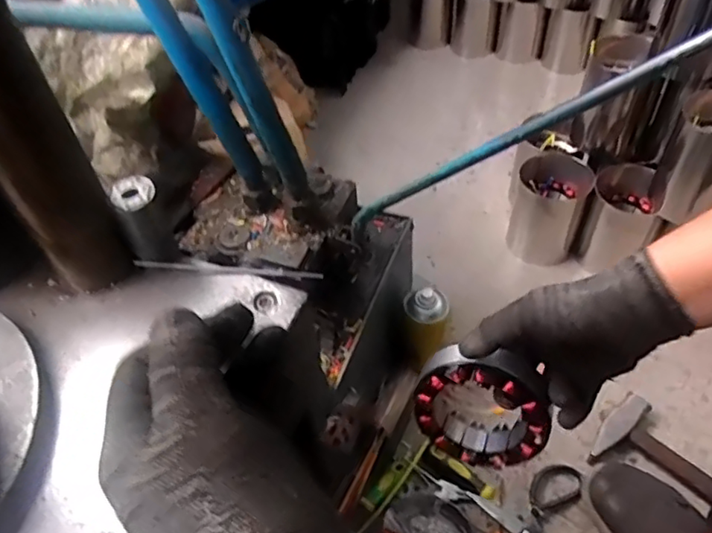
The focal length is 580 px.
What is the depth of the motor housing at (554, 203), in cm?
102.9
